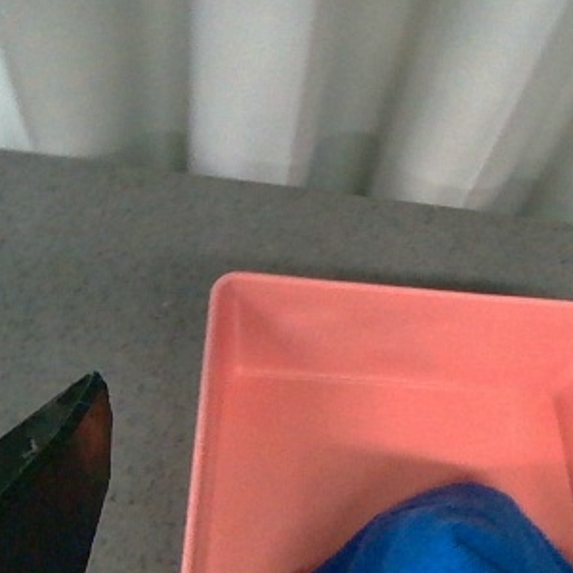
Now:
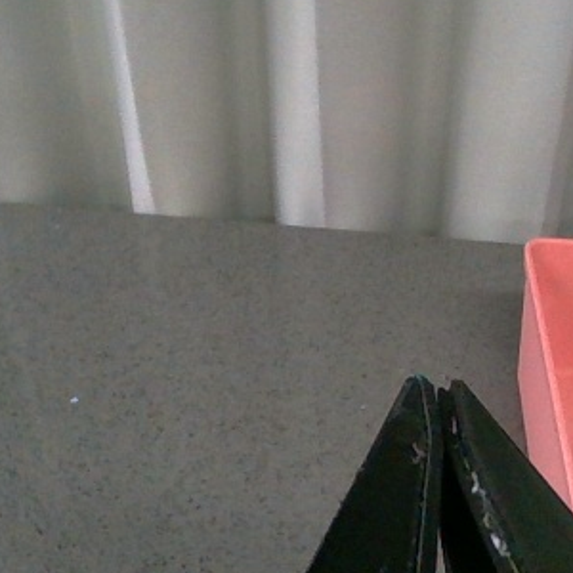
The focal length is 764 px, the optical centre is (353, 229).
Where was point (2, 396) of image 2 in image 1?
out of view
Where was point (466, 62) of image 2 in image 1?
out of view
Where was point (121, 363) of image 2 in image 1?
out of view
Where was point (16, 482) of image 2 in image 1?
out of view
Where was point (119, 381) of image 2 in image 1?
out of view
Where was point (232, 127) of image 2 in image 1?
out of view
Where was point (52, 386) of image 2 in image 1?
out of view
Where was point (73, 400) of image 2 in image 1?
out of view
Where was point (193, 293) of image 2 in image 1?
out of view
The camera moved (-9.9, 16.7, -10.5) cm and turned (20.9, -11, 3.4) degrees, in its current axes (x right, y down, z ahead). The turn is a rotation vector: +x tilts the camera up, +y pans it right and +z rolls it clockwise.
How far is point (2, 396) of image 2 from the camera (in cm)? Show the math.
Match in image 1: out of view, so can't triangulate
Estimated depth ~ 50.2 cm
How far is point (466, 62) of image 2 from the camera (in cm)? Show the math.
Match in image 1: out of view, so can't triangulate
Estimated depth ~ 61.3 cm
